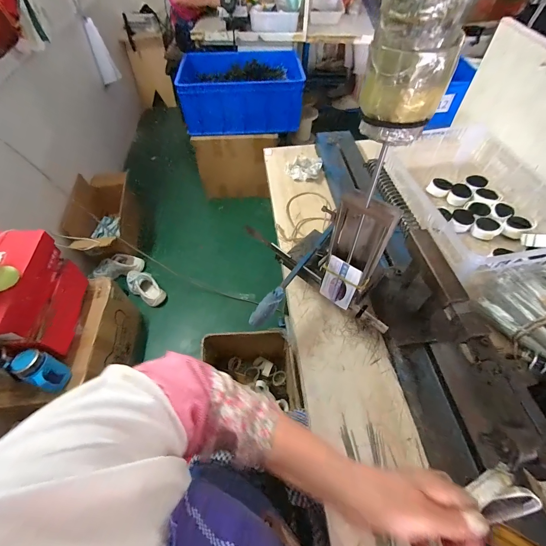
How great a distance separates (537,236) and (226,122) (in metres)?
1.322

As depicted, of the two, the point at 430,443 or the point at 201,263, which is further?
the point at 201,263

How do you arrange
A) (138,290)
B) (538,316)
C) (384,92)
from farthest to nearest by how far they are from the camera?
(138,290), (538,316), (384,92)

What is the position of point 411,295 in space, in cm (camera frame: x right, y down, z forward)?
(24.0, 3.8, 50.1)

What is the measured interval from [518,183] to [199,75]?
1467 mm

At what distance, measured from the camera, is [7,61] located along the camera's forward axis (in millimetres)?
894

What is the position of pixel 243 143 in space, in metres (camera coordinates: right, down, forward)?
(-0.166, -0.728, 1.554)

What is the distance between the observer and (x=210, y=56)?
142.6cm

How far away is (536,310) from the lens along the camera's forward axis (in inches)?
19.17

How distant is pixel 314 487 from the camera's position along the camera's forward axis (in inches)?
11.42

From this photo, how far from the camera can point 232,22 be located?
134.9 cm

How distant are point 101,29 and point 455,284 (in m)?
2.325

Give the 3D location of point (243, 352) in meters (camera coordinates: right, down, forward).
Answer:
(-0.121, 0.318, 1.126)

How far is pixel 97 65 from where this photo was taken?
152.6cm

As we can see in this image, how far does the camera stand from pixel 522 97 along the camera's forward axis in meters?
0.655

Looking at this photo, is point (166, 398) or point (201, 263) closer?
point (166, 398)

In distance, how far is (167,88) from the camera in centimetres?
220.1

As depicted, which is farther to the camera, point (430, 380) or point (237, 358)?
point (237, 358)

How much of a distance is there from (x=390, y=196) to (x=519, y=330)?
31.1 cm

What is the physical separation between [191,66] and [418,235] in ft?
5.030

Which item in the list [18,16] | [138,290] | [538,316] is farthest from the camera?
[138,290]

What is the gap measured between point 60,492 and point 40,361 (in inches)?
33.60

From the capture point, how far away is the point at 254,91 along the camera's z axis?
4.366 feet
